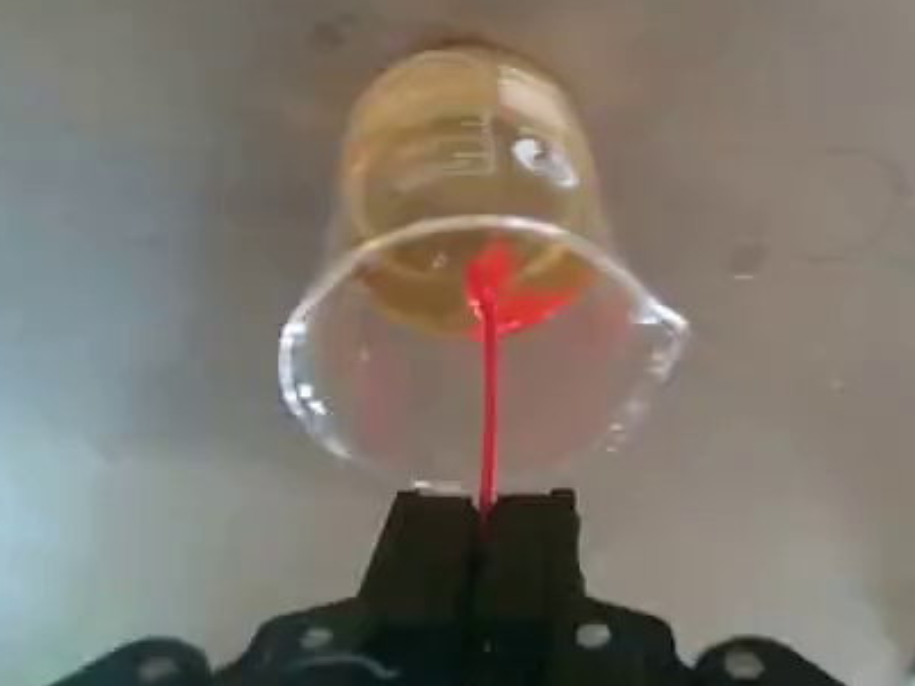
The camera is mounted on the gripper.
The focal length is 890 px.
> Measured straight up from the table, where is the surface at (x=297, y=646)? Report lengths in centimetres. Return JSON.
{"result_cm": 17.3}
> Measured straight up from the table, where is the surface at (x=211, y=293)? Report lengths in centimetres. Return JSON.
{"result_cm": 0.0}
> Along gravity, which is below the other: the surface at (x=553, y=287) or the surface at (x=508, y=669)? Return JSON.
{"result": "surface at (x=553, y=287)"}
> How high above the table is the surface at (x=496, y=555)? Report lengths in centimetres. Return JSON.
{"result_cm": 15.5}
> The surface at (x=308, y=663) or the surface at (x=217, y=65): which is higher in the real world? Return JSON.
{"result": "surface at (x=308, y=663)"}
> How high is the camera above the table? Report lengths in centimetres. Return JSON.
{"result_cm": 23.1}
